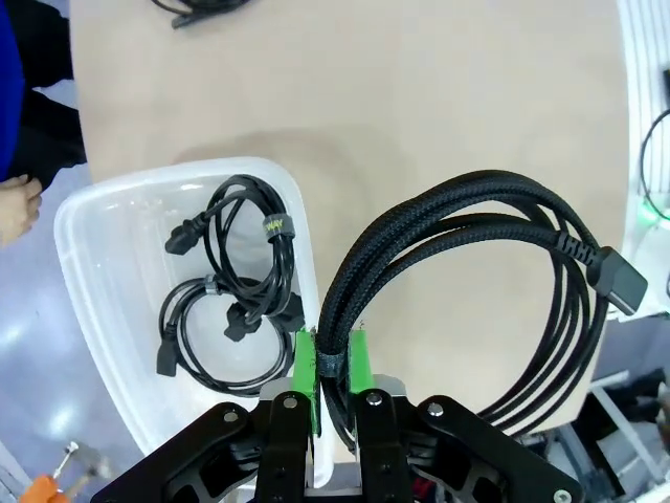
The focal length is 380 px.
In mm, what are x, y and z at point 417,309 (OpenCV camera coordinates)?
(89, 55, 401)

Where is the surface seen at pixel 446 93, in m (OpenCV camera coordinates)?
(0.104, -0.152, 0.319)

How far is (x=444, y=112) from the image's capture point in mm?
326

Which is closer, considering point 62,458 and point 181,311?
point 181,311

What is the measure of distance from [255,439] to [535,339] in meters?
0.420

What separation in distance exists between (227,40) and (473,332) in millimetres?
402

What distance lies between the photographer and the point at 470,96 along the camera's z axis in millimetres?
320

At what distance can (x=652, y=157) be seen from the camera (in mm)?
463

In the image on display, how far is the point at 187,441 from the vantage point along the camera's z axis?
0.088 meters

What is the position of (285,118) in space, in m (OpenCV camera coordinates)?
(-0.045, -0.128, 0.331)

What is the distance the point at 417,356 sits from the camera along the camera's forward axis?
424 mm

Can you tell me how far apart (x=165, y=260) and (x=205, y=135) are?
0.445 feet

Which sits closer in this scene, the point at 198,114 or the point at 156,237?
the point at 198,114

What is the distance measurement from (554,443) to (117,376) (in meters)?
1.769

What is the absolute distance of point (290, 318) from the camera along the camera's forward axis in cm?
34.0

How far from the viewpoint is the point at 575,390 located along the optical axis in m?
0.451

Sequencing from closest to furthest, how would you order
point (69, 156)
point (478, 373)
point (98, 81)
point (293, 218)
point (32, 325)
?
1. point (293, 218)
2. point (98, 81)
3. point (478, 373)
4. point (69, 156)
5. point (32, 325)

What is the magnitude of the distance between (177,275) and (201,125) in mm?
156

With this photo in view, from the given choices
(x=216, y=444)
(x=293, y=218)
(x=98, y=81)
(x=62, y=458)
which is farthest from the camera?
(x=62, y=458)

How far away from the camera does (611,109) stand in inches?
12.33

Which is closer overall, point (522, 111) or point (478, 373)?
point (522, 111)

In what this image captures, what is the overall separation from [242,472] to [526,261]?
0.372 m

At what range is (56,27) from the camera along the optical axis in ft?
1.434
